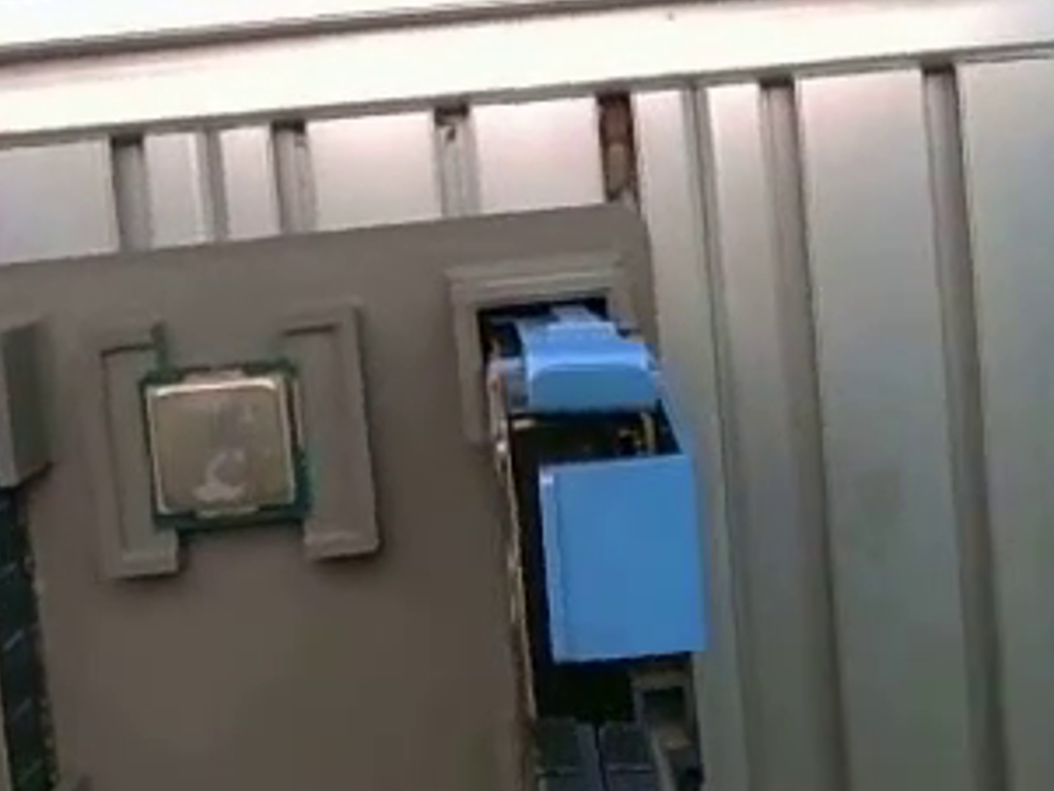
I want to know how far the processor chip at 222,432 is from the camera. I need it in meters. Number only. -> 0.320
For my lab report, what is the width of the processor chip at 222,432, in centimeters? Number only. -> 3.4
